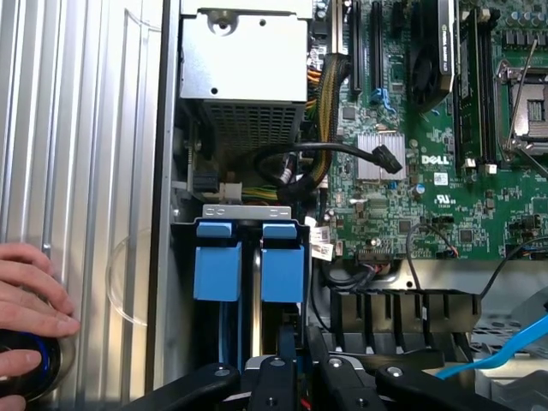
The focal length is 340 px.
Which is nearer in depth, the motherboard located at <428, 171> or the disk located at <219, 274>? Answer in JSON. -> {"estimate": "disk"}
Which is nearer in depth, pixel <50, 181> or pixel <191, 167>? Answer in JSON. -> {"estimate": "pixel <191, 167>"}
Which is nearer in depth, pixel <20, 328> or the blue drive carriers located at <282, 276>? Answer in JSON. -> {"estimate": "blue drive carriers located at <282, 276>"}
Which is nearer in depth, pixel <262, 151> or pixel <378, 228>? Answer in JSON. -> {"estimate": "pixel <262, 151>"}
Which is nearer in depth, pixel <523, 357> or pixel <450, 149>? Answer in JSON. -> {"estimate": "pixel <523, 357>"}
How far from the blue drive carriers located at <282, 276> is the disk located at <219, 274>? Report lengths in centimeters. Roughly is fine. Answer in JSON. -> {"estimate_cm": 3}
